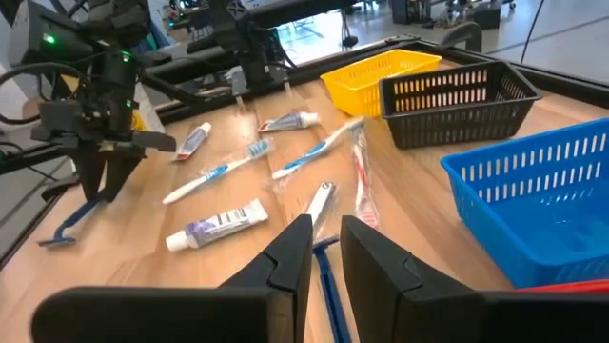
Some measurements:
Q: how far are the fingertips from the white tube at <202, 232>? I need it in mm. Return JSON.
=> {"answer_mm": 223}
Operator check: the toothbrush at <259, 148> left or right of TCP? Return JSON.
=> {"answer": "left"}
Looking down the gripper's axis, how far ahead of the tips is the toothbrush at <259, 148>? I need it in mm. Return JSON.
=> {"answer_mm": 323}
